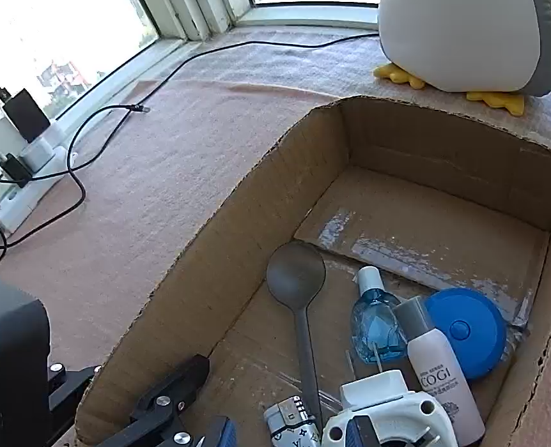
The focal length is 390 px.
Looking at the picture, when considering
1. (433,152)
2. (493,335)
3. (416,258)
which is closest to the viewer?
(493,335)

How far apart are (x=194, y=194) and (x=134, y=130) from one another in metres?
0.18

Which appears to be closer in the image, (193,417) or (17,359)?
(17,359)

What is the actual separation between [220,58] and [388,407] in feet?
1.69

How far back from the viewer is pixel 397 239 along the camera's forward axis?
0.771 ft

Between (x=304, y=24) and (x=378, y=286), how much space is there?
1.495ft

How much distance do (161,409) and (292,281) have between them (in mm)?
103

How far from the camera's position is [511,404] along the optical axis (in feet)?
0.41

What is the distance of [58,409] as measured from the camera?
0.15m

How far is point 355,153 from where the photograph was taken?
285mm

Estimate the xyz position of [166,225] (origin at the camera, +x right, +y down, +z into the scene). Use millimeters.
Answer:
(-89, -1, 318)

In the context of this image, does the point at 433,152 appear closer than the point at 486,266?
No

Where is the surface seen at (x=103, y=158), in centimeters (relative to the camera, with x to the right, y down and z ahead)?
(-20.1, -8.6, 43.7)

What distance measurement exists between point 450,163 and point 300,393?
17.1cm

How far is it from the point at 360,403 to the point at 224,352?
101mm

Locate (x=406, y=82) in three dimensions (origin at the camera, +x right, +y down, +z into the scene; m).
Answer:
(0.128, -0.150, 0.371)

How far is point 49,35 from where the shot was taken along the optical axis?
46.7 cm

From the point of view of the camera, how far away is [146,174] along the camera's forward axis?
380mm

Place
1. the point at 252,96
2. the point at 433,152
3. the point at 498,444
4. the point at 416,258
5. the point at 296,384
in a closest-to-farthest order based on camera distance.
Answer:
1. the point at 498,444
2. the point at 296,384
3. the point at 416,258
4. the point at 433,152
5. the point at 252,96

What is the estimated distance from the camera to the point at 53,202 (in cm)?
41.3

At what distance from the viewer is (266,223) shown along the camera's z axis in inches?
9.47

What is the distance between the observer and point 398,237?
0.23 m

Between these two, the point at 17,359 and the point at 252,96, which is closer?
the point at 17,359
